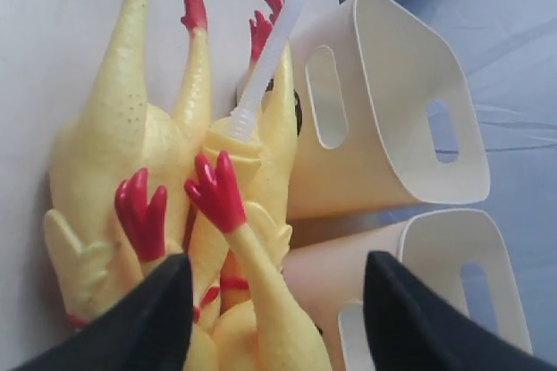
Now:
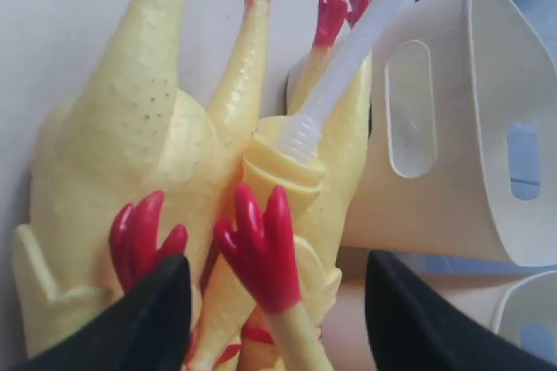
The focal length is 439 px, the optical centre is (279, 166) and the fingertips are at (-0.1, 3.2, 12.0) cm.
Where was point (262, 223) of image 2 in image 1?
[214, 175]
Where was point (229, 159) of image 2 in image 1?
[191, 149]
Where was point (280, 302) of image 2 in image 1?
[232, 223]
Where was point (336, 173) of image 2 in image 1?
[275, 151]
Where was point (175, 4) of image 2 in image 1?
[139, 42]
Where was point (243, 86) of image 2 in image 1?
[196, 95]
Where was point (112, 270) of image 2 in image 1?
[119, 226]
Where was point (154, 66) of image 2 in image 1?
[129, 86]
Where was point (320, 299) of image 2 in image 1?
[276, 246]
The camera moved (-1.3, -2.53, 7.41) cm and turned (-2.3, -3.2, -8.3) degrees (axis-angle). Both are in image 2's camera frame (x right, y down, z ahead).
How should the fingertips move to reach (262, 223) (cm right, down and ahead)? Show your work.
In image 1: (214, 175)
Lens distortion: small
Corrected for the turn = (214, 175) rotated by (2.3, 3.2, 8.3) degrees = (239, 150)
Disparity in y = 150 - 223 = -73 px
Pixels from centre = 150 - 166 = -16 px
Depth = (focal length * move down - pixels from centre * move ahead) / disparity = (439 * (-2.53) - (-16) * 7.41) / (-73) = (-1110.67 - (-118.56)) / (-73) = -992.11 / (-73) = 13.6 cm
Right of the camera = (x - centre x) * depth / focal length = (262 - 279) * 13.6 / 439 = -0.5 cm
Down from the camera = (y - centre y) * depth / focal length = (223 - 166) * 13.6 / 439 = 1.8 cm
From the fingertips = (right, down, depth) - fingertips = (-0.5, 1.8, 13.6) - (-0.1, 3.2, 12.0) = (-0.4, -1.4, 1.6) cm
Between the fingers? no
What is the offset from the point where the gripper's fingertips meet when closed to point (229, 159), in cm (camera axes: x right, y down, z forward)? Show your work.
In image 1: (191, 149)
Lens distortion: small
Corrected for the turn = (191, 149) rotated by (2.3, 3.2, 8.3) degrees = (221, 121)
Disparity in y = 121 - 159 = -38 px
Pixels from centre = 121 - 166 = -45 px
Depth = (focal length * move down - pixels from centre * move ahead) / disparity = (439 * (-2.53) - (-45) * 7.41) / (-38) = (-1110.67 - (-333.45)) / (-38) = -777.22 / (-38) = 20.5 cm
Right of the camera = (x - centre x) * depth / focal length = (229 - 279) * 20.5 / 439 = -2.3 cm
Down from the camera = (y - centre y) * depth / focal length = (159 - 166) * 20.5 / 439 = -0.3 cm
From the fingertips = (right, down, depth) - fingertips = (-2.3, -0.3, 20.5) - (-0.1, 3.2, 12.0) = (-2.2, -3.5, 8.5) cm
Between the fingers? no
